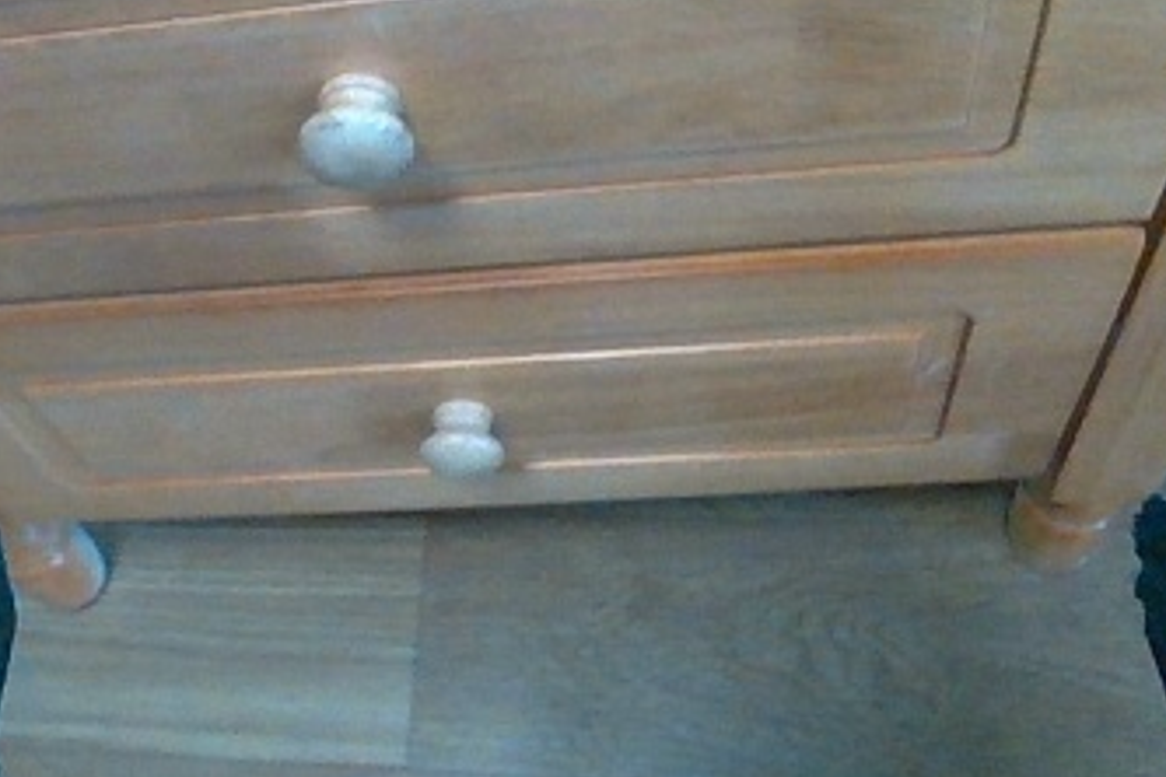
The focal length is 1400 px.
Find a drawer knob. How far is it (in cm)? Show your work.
Pixel: (358, 145)
Edges: (357, 75), (357, 187)
Size in the image = 187 - 75 = 112 px
Real size ~ 2.4 cm
Depth = focal length * real size / size in the image = 1400 * 2.4 / 112 = 30.0 cm
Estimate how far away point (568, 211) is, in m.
0.340
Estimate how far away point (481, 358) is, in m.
0.402
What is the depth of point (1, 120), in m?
0.319
